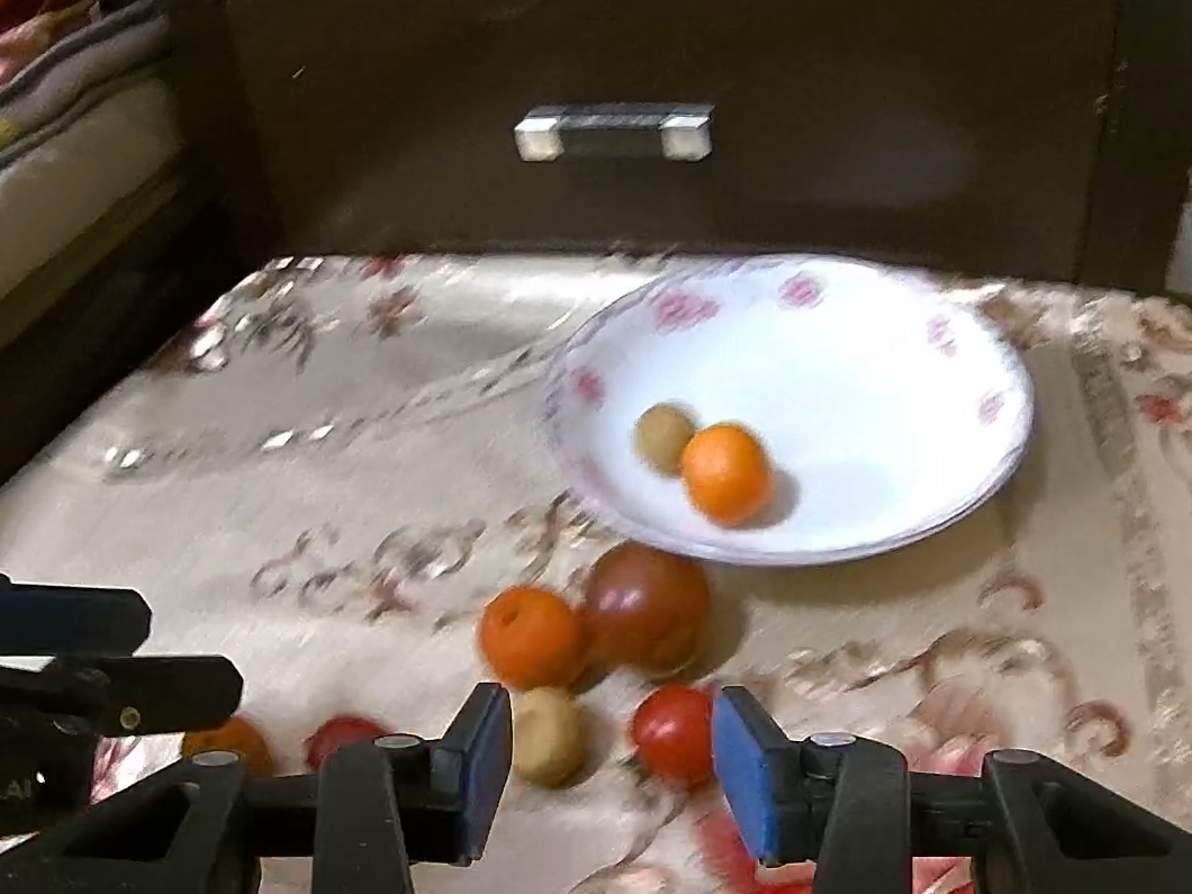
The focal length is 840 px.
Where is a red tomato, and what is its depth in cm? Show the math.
Location: (674, 731)
Opposite edges: (670, 684), (670, 786)
Span in the image = 786 - 684 = 102 px
Real span ≈ 2.9 cm
Distance = focal length * real span / span in the image = 840 * 2.9 / 102 = 23.9 cm
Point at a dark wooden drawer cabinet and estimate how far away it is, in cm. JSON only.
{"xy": [705, 48], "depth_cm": 33.5}
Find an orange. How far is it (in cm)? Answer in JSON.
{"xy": [728, 472], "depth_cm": 28.7}
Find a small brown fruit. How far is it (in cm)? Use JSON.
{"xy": [666, 436], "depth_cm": 30.5}
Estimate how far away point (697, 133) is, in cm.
34.7
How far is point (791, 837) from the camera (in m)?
0.095
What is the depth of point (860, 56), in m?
0.317
